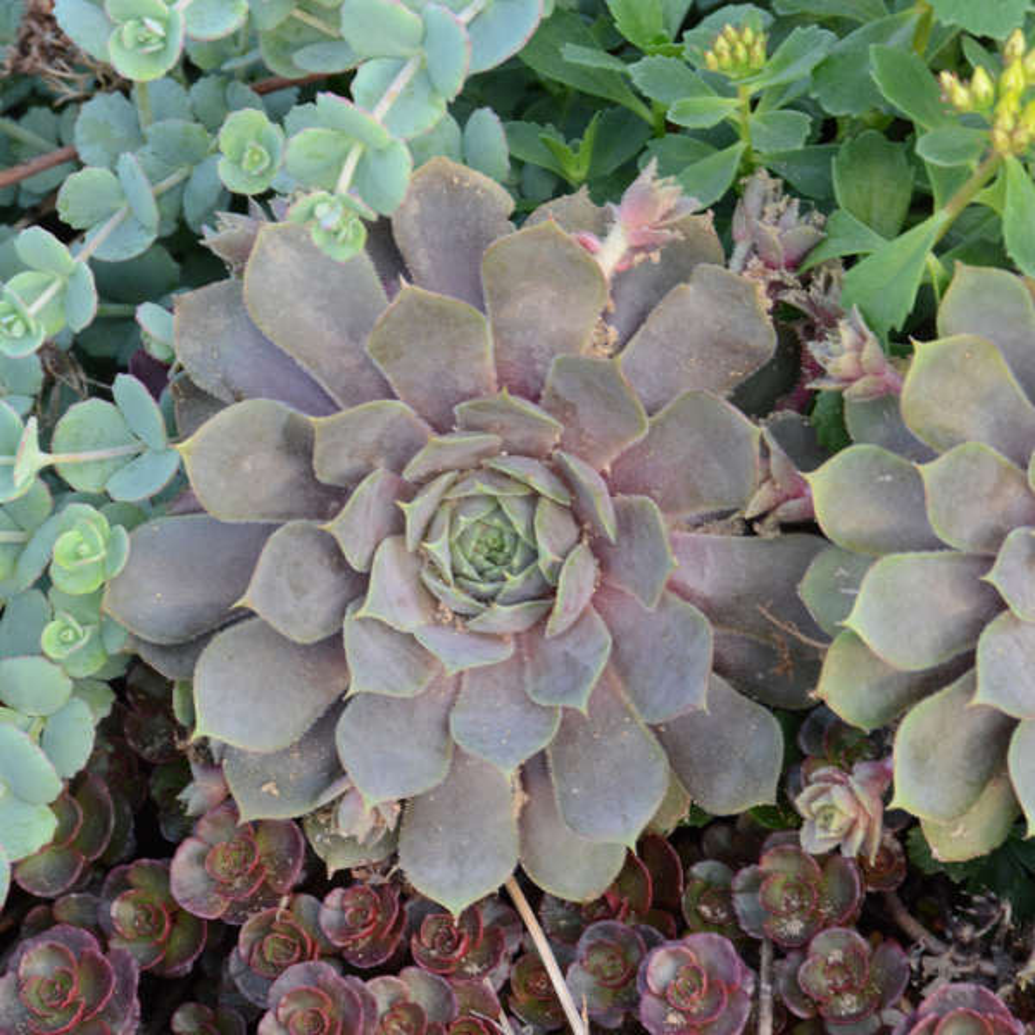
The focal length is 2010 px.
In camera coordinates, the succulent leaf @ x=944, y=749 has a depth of 337 mm.
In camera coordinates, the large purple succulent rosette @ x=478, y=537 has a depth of 355 mm.
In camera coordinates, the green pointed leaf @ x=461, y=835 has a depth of 359 mm.
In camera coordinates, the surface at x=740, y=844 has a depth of 399 mm.
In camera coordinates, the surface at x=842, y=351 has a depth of 348 mm.
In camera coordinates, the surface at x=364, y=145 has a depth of 347 mm.
